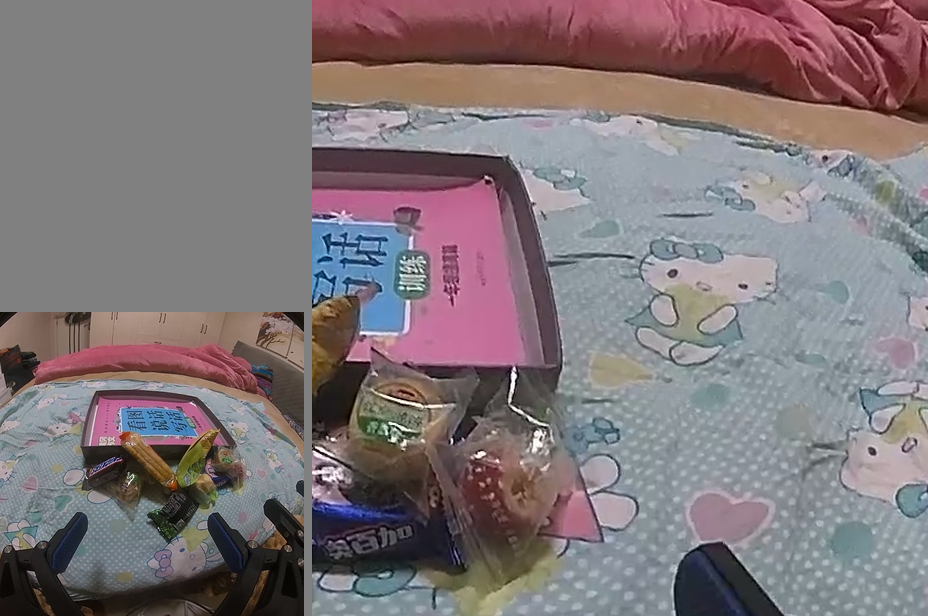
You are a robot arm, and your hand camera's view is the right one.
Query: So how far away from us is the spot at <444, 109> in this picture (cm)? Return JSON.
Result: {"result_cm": 58.8}
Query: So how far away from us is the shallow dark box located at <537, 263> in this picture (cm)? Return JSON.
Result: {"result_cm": 35.2}
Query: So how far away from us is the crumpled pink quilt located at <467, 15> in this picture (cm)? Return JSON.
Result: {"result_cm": 73.2}
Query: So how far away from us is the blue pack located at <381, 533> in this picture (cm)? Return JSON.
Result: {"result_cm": 21.0}
